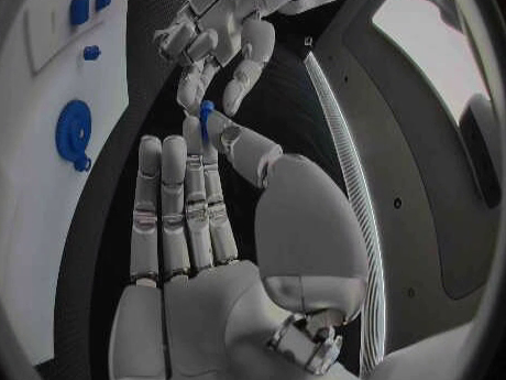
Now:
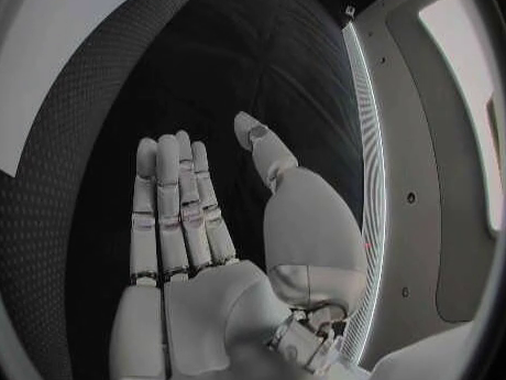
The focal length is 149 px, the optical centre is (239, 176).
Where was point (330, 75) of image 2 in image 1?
[298, 114]
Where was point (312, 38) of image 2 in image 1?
[276, 83]
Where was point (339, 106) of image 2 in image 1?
[311, 142]
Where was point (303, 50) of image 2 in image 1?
[267, 101]
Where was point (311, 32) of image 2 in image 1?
[274, 77]
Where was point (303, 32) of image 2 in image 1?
[265, 81]
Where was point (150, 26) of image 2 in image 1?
[112, 173]
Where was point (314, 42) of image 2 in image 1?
[277, 87]
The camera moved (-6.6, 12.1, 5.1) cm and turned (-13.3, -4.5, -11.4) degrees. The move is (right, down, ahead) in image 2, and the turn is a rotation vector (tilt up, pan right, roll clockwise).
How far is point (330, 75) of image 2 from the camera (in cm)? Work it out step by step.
In image 1: (298, 114)
Lens distortion: too large to triangulate
Estimated depth ≈ 122.8 cm
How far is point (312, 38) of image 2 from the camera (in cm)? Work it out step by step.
In image 1: (276, 83)
Lens distortion: too large to triangulate
Estimated depth ≈ 120.2 cm
